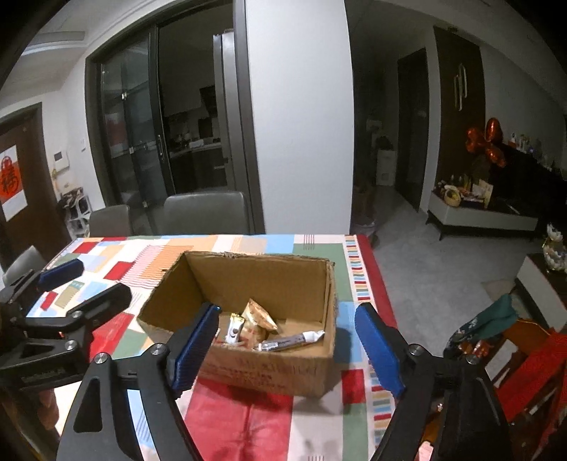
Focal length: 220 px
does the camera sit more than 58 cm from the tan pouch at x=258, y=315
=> No.
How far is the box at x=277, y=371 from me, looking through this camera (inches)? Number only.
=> 8.0
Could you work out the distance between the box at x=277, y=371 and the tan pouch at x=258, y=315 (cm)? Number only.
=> 14.3
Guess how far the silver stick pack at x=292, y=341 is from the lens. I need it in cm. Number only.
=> 31.6
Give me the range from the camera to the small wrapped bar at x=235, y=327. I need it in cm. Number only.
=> 32.7
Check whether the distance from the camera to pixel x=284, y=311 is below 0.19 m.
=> No.
